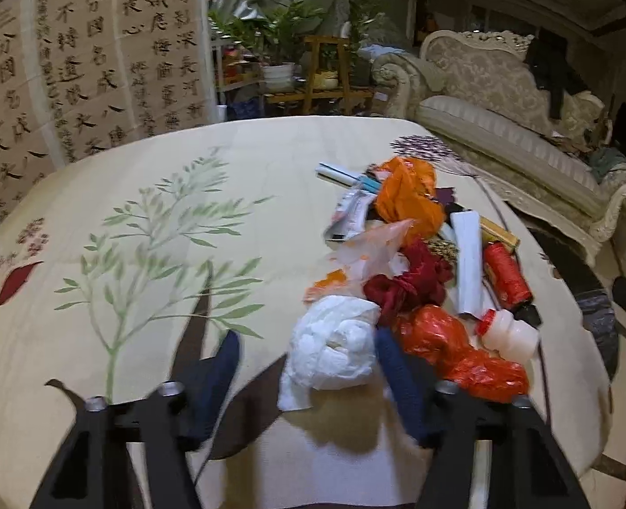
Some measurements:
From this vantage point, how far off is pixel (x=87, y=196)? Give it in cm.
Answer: I'd say 26.2 centimetres.
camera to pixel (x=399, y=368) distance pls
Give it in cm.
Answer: Around 8.3 centimetres.
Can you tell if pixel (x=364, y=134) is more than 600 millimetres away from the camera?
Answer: no
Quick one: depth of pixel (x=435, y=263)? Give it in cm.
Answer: Approximately 15.3 centimetres.
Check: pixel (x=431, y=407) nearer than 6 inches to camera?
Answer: yes
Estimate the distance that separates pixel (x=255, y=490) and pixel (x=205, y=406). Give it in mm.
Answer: It comes to 67 millimetres.
